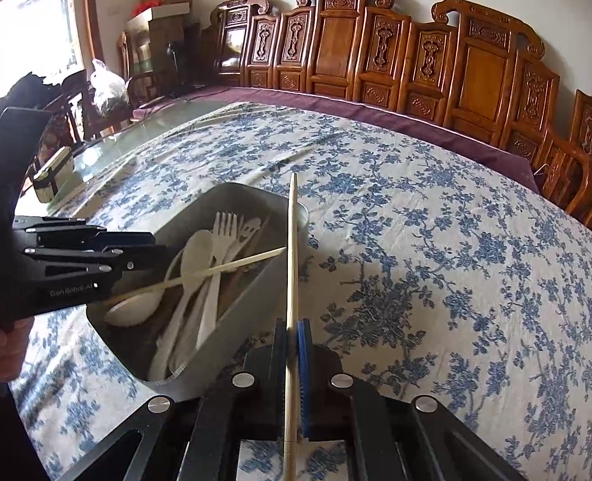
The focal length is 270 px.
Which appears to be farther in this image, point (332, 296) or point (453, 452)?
point (332, 296)

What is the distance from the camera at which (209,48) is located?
146.1 centimetres

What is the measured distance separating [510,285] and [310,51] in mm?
1380

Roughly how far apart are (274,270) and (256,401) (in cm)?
14.4

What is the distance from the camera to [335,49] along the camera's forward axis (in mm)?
1081

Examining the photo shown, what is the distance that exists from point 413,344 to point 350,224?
16.2 cm

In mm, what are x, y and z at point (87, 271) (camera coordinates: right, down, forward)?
(-112, 14, 113)

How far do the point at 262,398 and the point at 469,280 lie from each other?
0.276 metres

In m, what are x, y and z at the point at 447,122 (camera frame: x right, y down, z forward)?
(0.650, -0.520, 0.956)

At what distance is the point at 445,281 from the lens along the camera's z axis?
10.08 inches

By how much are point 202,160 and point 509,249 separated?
52.0 cm

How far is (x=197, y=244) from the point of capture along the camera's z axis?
0.255 m

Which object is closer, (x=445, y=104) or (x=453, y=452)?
(x=453, y=452)

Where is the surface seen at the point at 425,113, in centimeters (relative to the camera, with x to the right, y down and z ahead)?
(56.3, -56.7, 99.8)

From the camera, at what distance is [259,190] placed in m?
0.281

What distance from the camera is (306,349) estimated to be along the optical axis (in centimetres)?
9.5

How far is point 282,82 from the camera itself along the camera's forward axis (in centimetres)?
131.8

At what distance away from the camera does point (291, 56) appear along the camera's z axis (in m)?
1.216

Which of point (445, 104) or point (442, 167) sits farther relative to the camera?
point (445, 104)

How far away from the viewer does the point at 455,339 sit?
0.680 feet

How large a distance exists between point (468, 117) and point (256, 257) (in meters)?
1.133

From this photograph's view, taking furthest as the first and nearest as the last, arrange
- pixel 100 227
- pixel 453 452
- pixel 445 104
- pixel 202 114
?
pixel 445 104 → pixel 202 114 → pixel 100 227 → pixel 453 452

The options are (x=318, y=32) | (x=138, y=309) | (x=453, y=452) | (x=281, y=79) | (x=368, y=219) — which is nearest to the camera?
(x=453, y=452)
